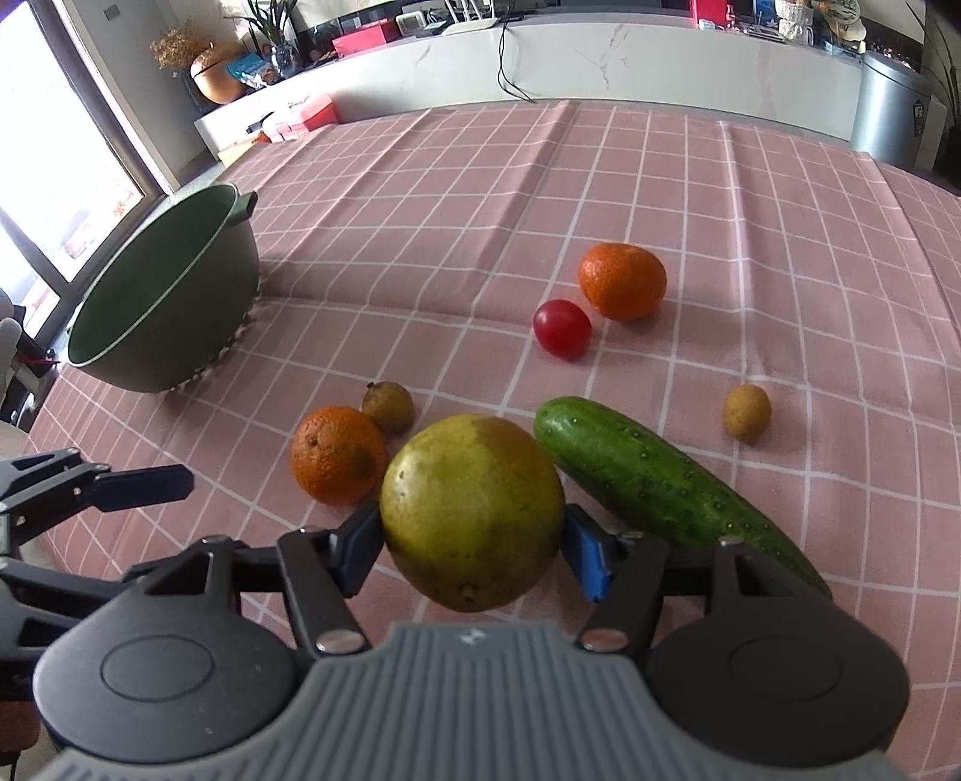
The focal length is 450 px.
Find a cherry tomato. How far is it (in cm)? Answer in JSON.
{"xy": [562, 329], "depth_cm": 22.1}
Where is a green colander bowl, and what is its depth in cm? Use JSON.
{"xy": [181, 301], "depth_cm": 23.8}
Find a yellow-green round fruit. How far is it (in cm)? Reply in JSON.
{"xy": [473, 511], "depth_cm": 10.9}
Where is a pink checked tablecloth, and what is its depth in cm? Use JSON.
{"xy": [751, 199], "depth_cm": 27.2}
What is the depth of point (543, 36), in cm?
112.3
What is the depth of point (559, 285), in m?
0.261
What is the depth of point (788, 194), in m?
0.269
